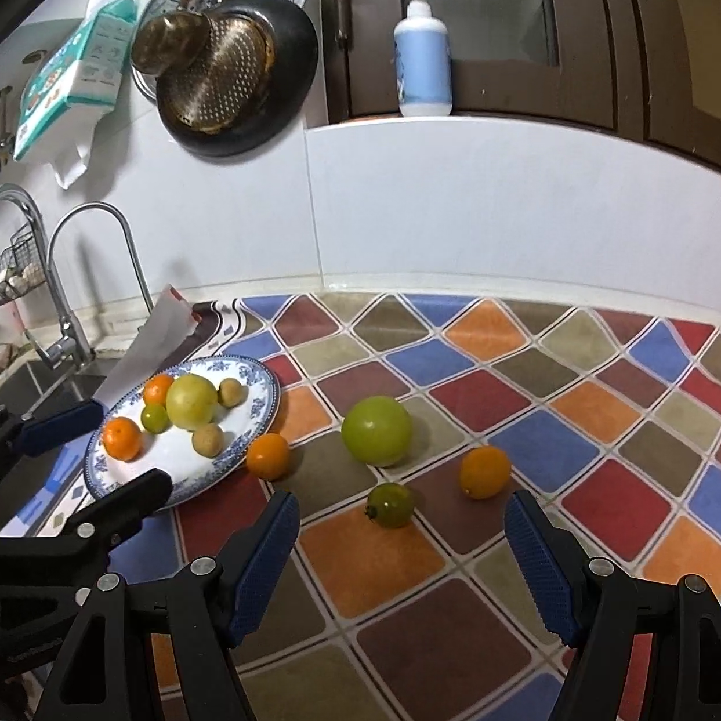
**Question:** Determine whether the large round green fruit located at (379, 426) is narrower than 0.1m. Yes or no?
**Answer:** Yes

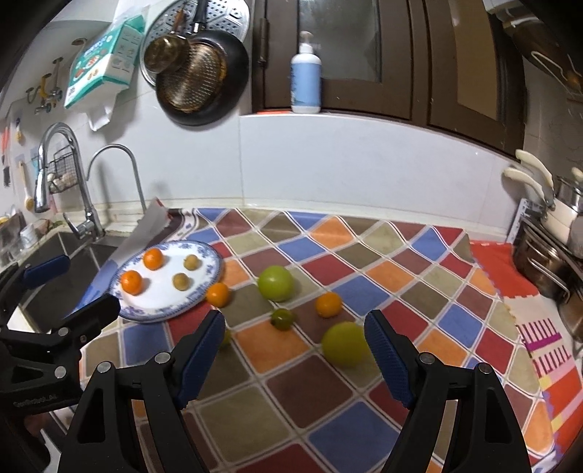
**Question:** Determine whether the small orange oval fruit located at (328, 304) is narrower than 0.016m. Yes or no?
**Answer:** No

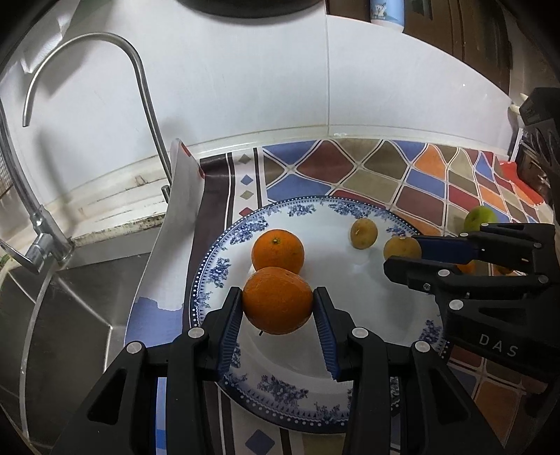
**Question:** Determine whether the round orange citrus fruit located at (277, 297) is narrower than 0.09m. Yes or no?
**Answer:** Yes

